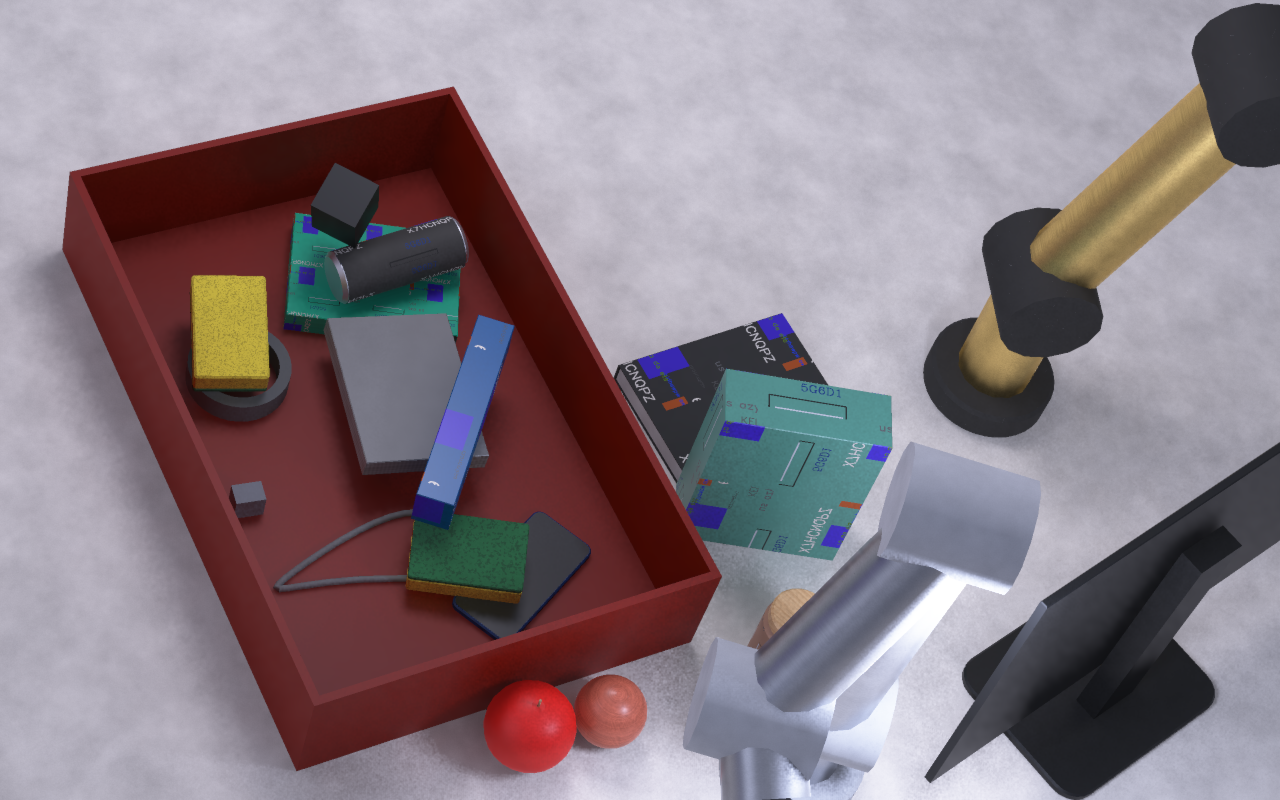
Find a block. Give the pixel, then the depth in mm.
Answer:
(345, 205), 2641 mm

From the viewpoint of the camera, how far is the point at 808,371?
281.0 centimetres

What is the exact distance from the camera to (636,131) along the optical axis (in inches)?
117.10

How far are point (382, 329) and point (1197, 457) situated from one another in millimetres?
859

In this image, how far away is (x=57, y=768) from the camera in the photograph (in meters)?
2.408

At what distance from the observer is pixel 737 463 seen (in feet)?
8.480

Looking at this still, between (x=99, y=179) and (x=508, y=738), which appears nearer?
(x=508, y=738)

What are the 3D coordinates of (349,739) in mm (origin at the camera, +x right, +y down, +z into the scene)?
(-255, 298, 2452)

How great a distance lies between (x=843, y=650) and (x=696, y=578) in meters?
0.378

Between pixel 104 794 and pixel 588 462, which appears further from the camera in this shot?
pixel 588 462

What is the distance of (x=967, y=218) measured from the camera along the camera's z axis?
3010 millimetres

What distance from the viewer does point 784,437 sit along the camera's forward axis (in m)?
2.548

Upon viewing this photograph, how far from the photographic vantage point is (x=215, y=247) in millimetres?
2759

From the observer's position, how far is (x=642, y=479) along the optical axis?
8.563ft

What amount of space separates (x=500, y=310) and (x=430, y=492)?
0.308 metres

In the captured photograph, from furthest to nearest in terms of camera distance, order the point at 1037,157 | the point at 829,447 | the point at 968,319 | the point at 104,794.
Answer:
1. the point at 1037,157
2. the point at 968,319
3. the point at 829,447
4. the point at 104,794

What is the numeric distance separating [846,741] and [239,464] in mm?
631

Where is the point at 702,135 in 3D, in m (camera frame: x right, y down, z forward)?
(0.067, -0.283, 2.992)

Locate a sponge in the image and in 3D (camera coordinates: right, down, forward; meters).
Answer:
[469,558], at (-0.157, 0.146, 2.571)
